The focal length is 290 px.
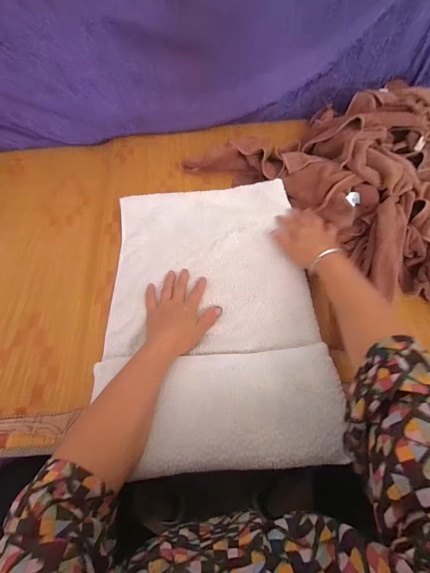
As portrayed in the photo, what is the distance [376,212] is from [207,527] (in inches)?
21.17

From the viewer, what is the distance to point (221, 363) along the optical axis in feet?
1.389

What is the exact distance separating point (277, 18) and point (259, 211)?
1.496ft

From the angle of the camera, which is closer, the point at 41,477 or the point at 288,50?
the point at 41,477

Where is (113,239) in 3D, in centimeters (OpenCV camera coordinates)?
(-20.3, -9.5, 58.5)

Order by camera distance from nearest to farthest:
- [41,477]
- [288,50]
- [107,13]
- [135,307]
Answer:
[41,477]
[135,307]
[107,13]
[288,50]

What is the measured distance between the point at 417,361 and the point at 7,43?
3.245 feet

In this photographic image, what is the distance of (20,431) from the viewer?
1.411ft

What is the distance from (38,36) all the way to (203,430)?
86.5 centimetres

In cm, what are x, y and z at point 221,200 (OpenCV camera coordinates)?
(1.3, -18.3, 61.8)

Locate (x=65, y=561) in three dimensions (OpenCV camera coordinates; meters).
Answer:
(-0.128, 0.236, 0.249)

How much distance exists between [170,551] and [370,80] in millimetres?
995

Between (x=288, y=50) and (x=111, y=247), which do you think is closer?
(x=111, y=247)

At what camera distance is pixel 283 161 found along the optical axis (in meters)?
0.620

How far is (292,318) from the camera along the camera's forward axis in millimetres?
473

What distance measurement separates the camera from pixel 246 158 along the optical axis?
0.661 meters

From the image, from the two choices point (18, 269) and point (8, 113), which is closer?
point (18, 269)

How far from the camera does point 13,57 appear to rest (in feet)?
2.215

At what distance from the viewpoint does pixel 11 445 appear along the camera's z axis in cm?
41.8

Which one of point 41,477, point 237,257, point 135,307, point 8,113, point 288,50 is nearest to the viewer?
point 41,477

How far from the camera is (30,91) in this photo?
0.733 metres

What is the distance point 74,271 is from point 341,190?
0.559m

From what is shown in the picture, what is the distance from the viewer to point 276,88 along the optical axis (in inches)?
29.44
